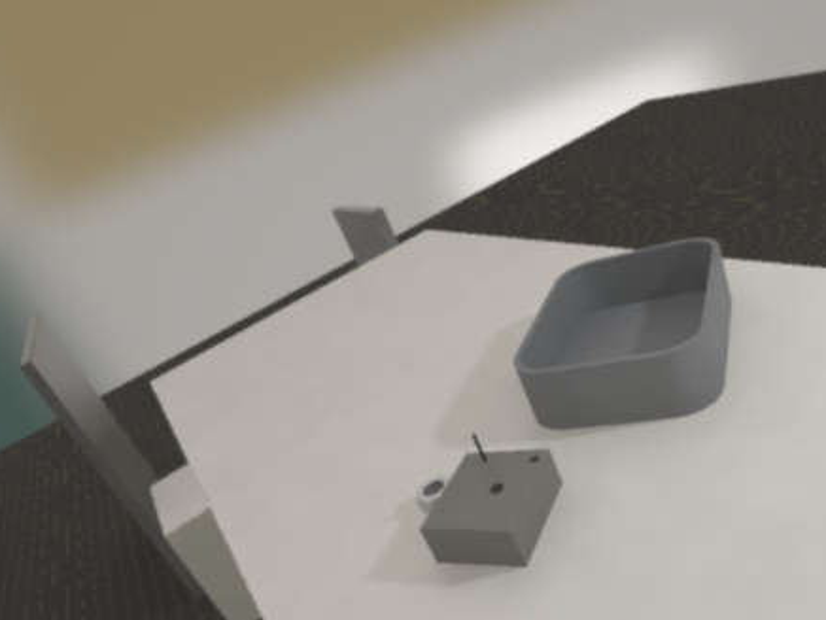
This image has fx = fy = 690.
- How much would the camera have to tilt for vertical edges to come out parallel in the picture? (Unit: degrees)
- about 19°
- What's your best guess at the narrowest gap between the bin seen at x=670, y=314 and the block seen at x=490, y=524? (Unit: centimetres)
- about 8.8 cm
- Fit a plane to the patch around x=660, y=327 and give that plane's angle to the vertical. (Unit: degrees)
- about 90°
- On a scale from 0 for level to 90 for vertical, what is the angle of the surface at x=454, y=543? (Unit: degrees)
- about 90°
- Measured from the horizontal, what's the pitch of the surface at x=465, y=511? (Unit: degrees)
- about 0°
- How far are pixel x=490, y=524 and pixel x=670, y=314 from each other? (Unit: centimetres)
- about 43.4 cm
